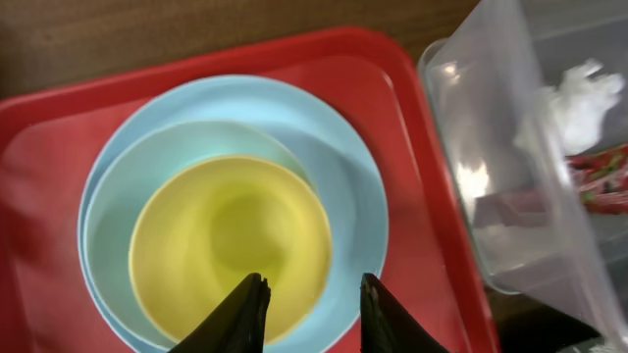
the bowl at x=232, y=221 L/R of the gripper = left
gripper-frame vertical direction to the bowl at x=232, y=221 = down
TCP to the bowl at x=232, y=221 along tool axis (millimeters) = 90
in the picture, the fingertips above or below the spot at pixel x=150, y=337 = above
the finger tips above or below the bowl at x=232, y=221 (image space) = below
